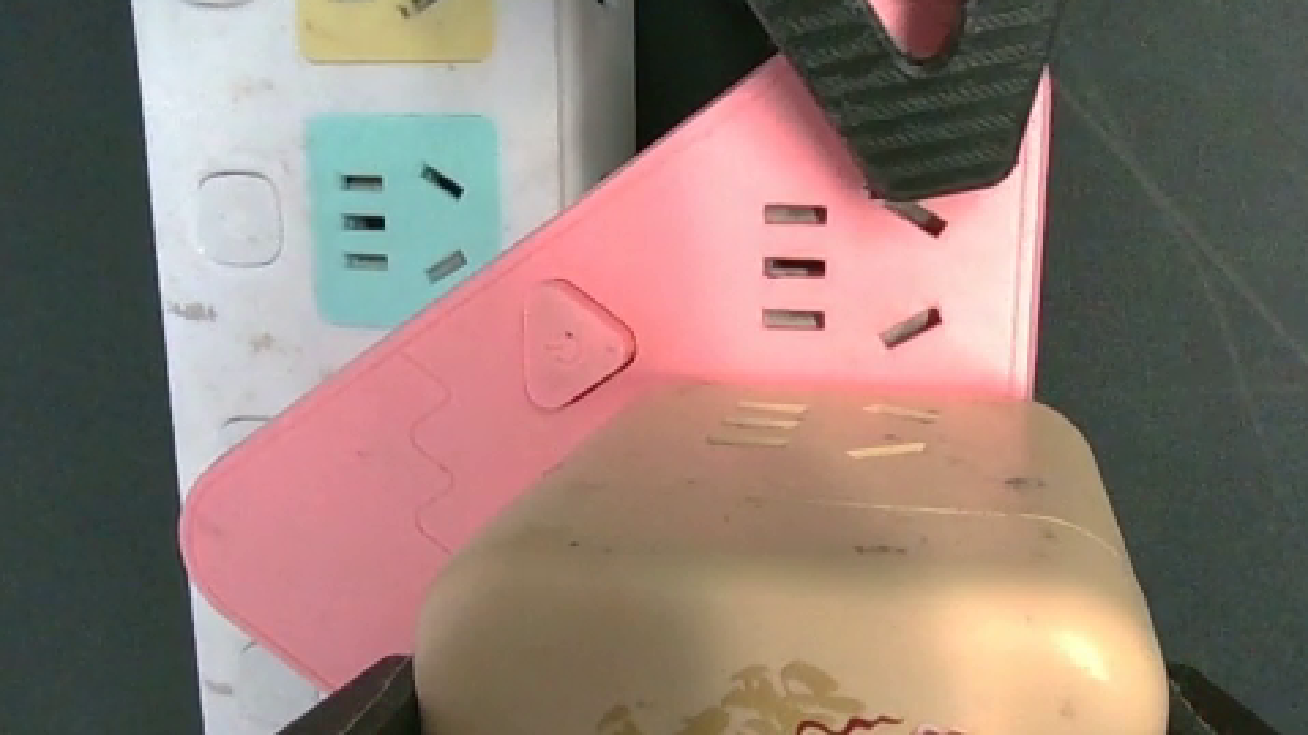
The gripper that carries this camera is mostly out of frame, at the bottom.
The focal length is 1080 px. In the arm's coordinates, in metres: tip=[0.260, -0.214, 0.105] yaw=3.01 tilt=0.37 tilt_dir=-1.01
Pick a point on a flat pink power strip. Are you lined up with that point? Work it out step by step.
Flat pink power strip: at (722, 288)
Going straight down, the gripper lands at: (784, 719)
Gap right in the image ≈ -0.019 m
Gap up in the image ≈ 0.035 m
Image right, in the arm's axes = (cos(yaw), sin(yaw)) = (cos(3.01), sin(3.01)) = (-0.991, 0.131)
Image up, in the arm's axes = (-sin(yaw), cos(yaw)) = (-0.131, -0.991)
Move = gap right × image right + gap up × image up = -0.019 × (-0.991, 0.131) + 0.035 × (-0.131, -0.991) = (0.014, -0.037) m
New position = tip + move = (0.260, -0.214) + (0.014, -0.037) = (0.274, -0.251) m
Distance to move = √(0.014² + (-0.037)²) = 0.040 m
Lined up (within 0.02 m)? 0.040 ≥ 0.02, so no
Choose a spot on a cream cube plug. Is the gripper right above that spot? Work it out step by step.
Cream cube plug: at (793, 616)
Going straight down, the gripper lands at: (784, 719)
Gap right in the image ≈ 0.005 m
Gap up in the image ≈ 0.018 m
Image right, in the arm's axes = (cos(yaw), sin(yaw)) = (cos(3.01), sin(3.01)) = (-0.991, 0.131)
Image up, in the arm's axes = (-sin(yaw), cos(yaw)) = (-0.131, -0.991)
Move = gap right × image right + gap up × image up = 0.005 × (-0.991, 0.131) + 0.018 × (-0.131, -0.991) = (-0.007, -0.017) m
New position = tip + move = (0.260, -0.214) + (-0.007, -0.017) = (0.253, -0.231) m
Distance to move = √((-0.007)² + (-0.017)²) = 0.018 m
Lined up (within 0.02 m)? 0.018 < 0.02, so yes
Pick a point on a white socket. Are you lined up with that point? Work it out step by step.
White socket: at (203, 69)
Going straight down, the gripper lands at: (784, 719)
Gap right in the image ≈ -0.112 m
Gap up in the image ≈ 0.065 m
Image right, in the arm's axes = (cos(yaw), sin(yaw)) = (cos(3.01), sin(3.01)) = (-0.991, 0.131)
Image up, in the arm's axes = (-sin(yaw), cos(yaw)) = (-0.131, -0.991)
Move = gap right × image right + gap up × image up = -0.112 × (-0.991, 0.131) + 0.065 × (-0.131, -0.991) = (0.102, -0.079) m
New position = tip + move = (0.260, -0.214) + (0.102, -0.079) = (0.362, -0.293) m
Distance to move = √(0.102² + (-0.079)²) = 0.129 m
Lined up (within 0.02 m)? 0.129 ≥ 0.02, so no
